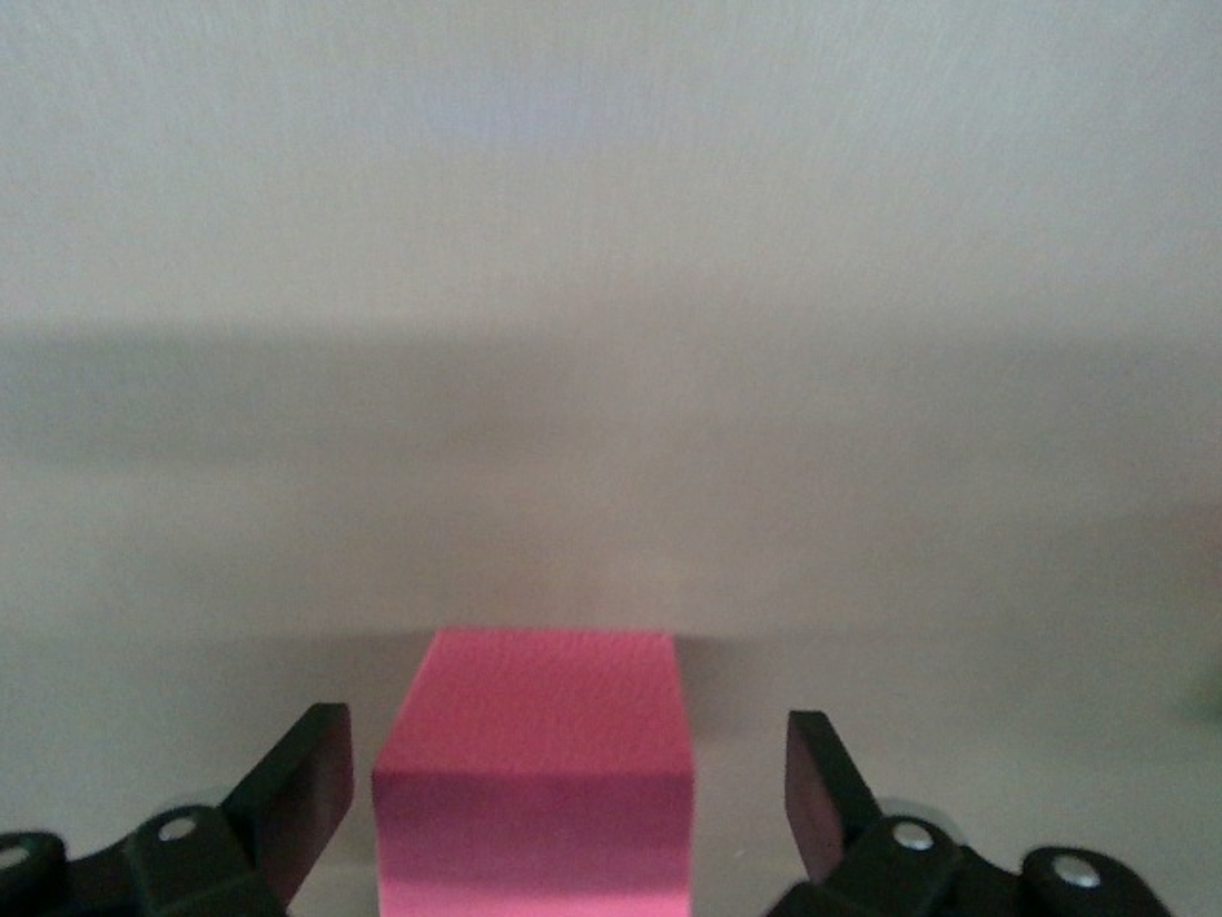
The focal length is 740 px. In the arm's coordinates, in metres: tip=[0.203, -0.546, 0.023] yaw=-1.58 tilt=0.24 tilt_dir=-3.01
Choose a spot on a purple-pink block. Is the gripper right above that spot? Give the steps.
Purple-pink block: at (535, 755)
Where the gripper would land: (570, 746)
Error right in the picture ≈ -0.005 m
Error up in the picture ≈ 0.019 m
Picture right, in the arm's axes = (cos(yaw), sin(yaw)) = (cos(-1.58), sin(-1.58)) = (-0.009, -1.000)
Picture up, in the arm's axes = (-sin(yaw), cos(yaw)) = (1.000, -0.009)
Move = error right × picture right + error up × picture up = -0.005 × (-0.009, -1.000) + 0.019 × (1.000, -0.009) = (0.019, 0.005) m
Target = tip + move = (0.203, -0.546) + (0.019, 0.005) = (0.222, -0.541) m
Length of the move = √(0.019² + 0.005²) = 0.01965 m
Lined up (within 0.02 m)? 0.01965 < 0.02, so yes
